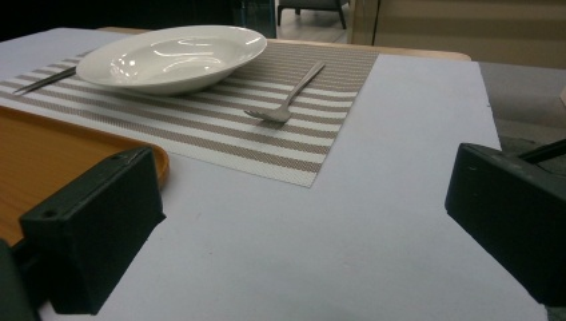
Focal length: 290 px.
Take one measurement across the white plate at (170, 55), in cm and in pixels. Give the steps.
Actual span ≈ 19.5 cm
Edge pixels: (78, 74), (264, 48)
Span in pixels = √((264 − 78)² + (74 − 48)²) = 188 px
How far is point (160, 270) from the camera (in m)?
0.152
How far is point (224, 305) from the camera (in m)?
0.135
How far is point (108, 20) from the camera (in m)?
0.992
